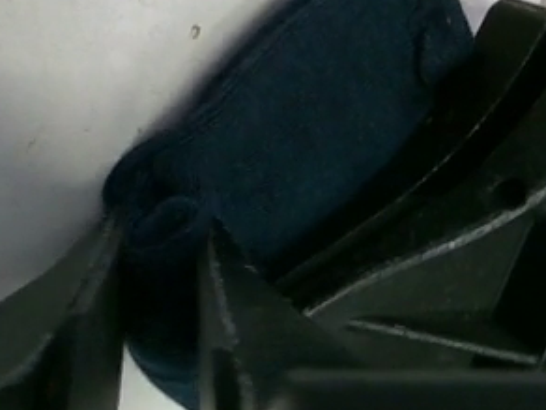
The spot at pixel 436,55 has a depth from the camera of 0.187 metres.
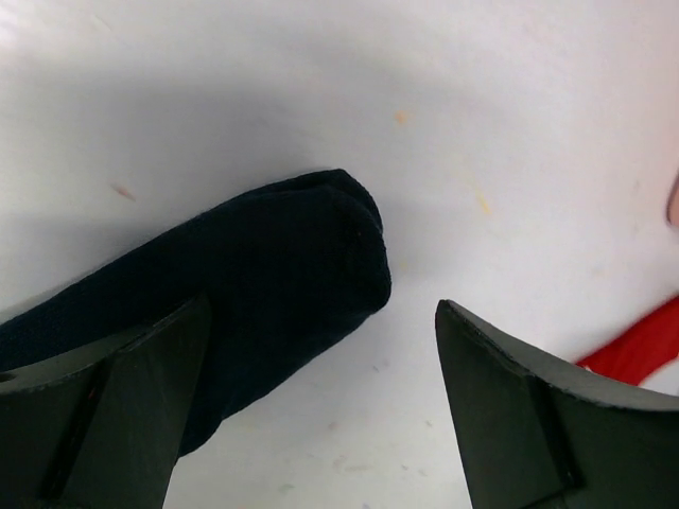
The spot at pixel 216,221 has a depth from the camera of 0.140 metres.
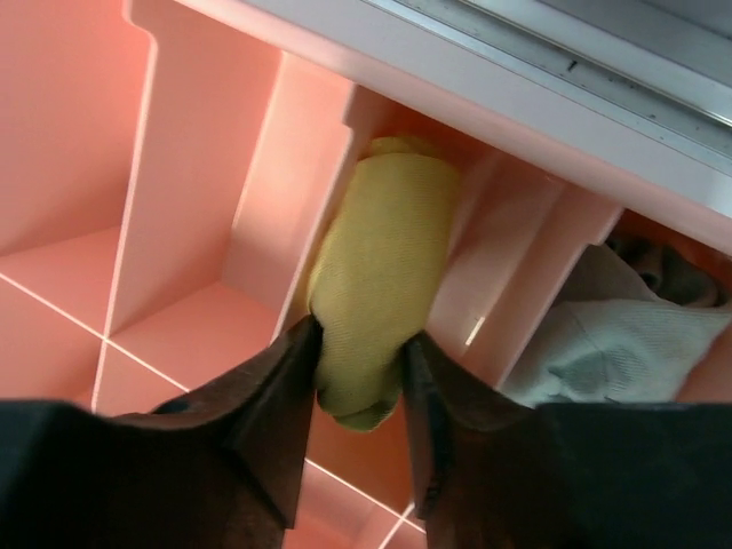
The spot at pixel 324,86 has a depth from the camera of 0.171 metres.
